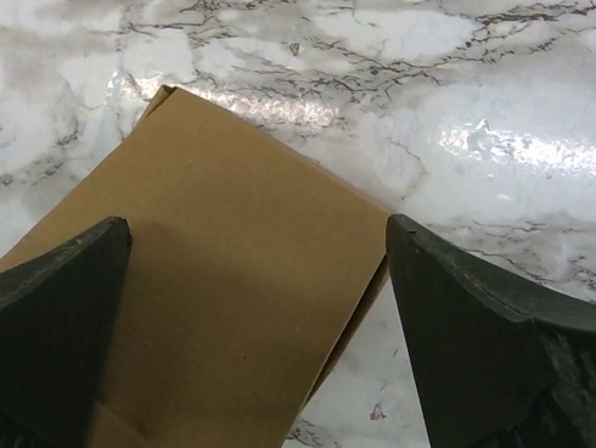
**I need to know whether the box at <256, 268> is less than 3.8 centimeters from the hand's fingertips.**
Yes

